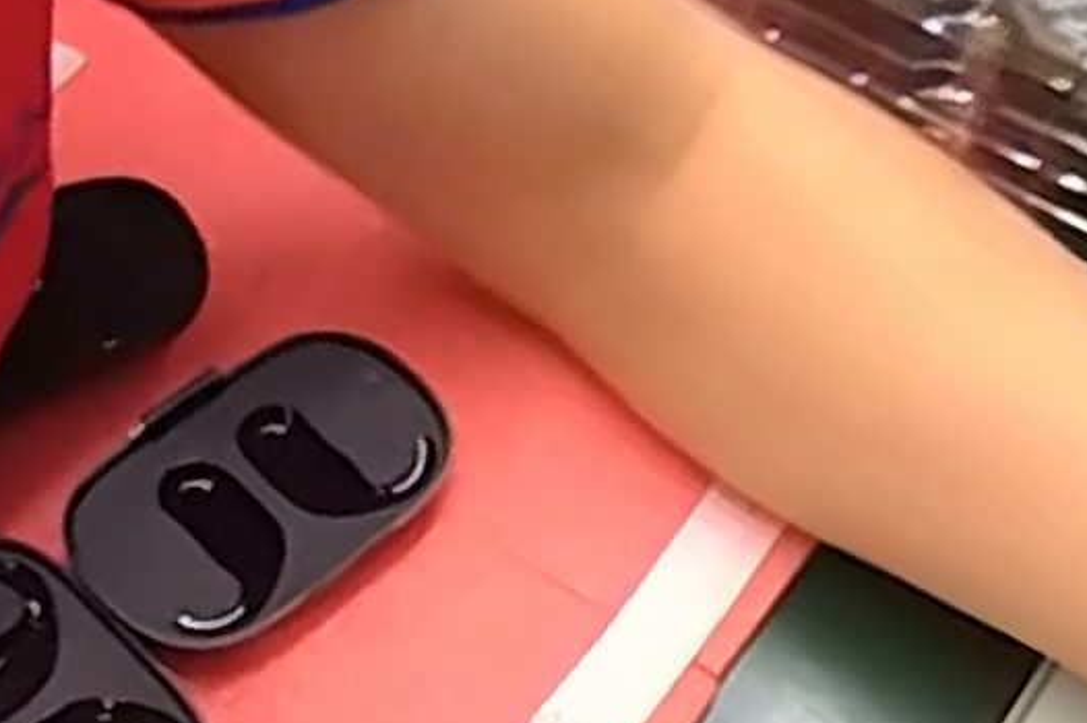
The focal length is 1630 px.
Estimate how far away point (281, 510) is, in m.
0.36
